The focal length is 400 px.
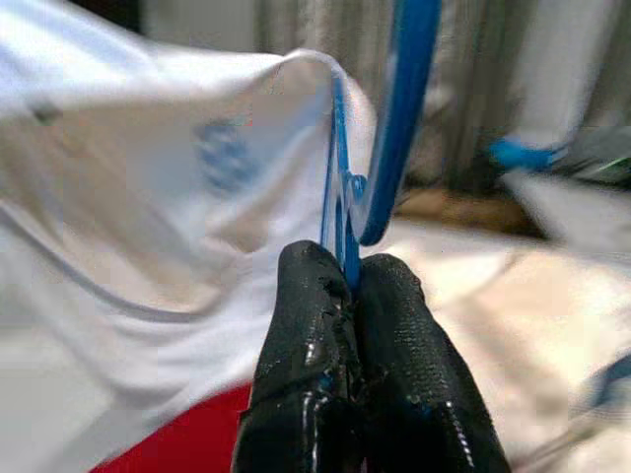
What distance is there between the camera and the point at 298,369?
5.8 centimetres

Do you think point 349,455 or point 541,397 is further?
point 541,397

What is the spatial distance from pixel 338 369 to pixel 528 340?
10.48 inches

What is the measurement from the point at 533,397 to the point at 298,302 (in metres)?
0.21

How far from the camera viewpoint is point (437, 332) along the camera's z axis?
0.07 metres

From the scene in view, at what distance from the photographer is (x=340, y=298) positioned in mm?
71

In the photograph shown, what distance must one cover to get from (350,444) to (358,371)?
0.034 ft

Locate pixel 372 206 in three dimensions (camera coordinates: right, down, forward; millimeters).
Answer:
(9, -4, 64)

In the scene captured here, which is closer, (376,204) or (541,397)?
(376,204)

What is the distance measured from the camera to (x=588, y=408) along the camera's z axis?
0.22 metres

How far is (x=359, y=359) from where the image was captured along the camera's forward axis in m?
0.06

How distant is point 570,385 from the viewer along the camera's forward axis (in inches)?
9.14

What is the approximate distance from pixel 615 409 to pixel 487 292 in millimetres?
142

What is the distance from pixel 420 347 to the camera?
6.2 cm

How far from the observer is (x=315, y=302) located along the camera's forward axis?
0.07m

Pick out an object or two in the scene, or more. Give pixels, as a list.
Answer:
- blue hanger (393,127)

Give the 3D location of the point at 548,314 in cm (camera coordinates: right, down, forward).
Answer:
(18.7, 6.8, 31.6)

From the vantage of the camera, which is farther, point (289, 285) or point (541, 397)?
point (541, 397)
